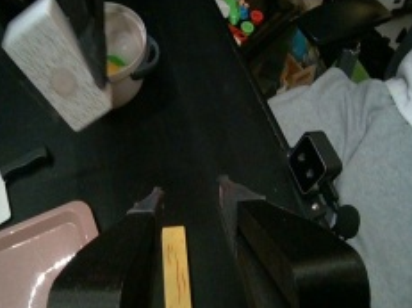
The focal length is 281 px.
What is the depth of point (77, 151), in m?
0.36
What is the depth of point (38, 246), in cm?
30.1
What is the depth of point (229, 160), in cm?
36.2
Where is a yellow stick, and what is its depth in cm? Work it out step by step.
Pixel: (175, 274)
Edge pixels: (163, 278), (189, 276)
Apparent size = sqrt((189 - 163)^2 + (278 - 276)^2) = 26 px
True size: about 2.7 cm
Distance = focal length * true size / apparent size = 281 * 2.7 / 26 = 29.2 cm
